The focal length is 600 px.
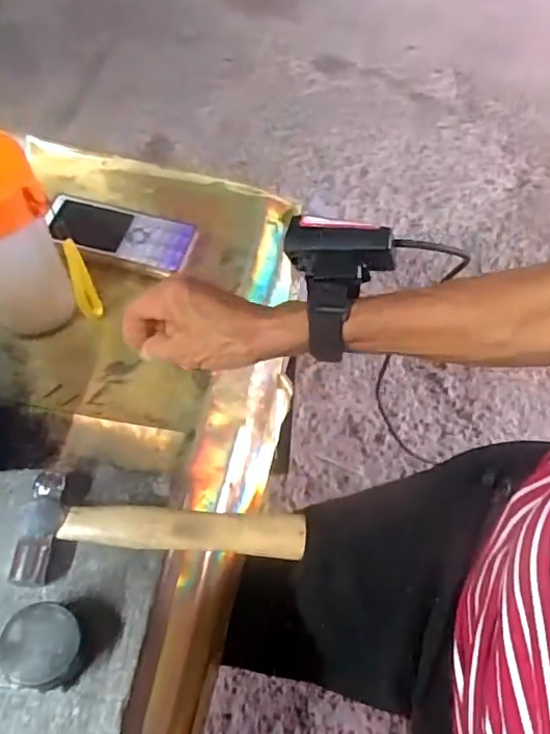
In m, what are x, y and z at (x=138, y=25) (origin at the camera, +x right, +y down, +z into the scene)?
(-0.371, -0.937, 1.807)

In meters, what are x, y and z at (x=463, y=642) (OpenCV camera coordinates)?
(0.110, 0.160, 0.325)

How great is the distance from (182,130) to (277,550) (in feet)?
4.611

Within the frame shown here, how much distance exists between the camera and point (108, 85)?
1.644m

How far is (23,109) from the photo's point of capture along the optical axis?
5.490ft

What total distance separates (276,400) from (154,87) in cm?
138.6

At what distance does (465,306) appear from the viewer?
1.179 feet

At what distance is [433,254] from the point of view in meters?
1.269

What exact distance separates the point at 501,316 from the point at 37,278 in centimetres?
31.9

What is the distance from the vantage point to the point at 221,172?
4.613 ft

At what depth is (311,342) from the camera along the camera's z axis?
0.397 meters

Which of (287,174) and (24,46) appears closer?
(287,174)

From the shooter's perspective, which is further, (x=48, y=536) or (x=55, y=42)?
(x=55, y=42)

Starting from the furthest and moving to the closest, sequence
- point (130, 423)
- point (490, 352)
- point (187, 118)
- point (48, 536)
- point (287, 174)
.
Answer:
point (187, 118) → point (287, 174) → point (130, 423) → point (490, 352) → point (48, 536)

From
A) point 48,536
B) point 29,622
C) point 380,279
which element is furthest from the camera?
point 380,279

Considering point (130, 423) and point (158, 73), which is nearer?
point (130, 423)

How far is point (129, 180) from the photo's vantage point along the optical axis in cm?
56.2

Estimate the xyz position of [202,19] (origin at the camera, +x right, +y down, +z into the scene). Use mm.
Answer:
(-194, -964, 1815)

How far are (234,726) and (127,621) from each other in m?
0.599

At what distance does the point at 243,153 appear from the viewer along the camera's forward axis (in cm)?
142.3

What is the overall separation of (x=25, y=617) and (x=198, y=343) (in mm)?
191

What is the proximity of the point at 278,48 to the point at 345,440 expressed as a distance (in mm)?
1190

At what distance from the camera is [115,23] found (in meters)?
1.806
